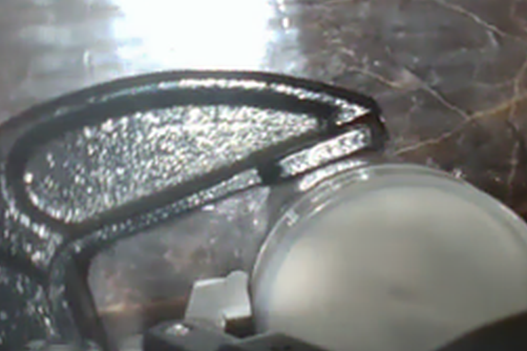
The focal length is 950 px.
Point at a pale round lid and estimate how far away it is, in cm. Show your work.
Location: (402, 259)
Edge pixels: (256, 319), (511, 212)
Span in pixels = √((511 − 256)² + (319 − 212)²) = 277 px
Real span ≈ 6.1 cm
Depth = focal length × real span ÷ span in pixels = 950 × 6.1 ÷ 277 = 20.9 cm
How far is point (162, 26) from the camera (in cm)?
27.7
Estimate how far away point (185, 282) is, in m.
0.27
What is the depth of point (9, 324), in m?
0.26
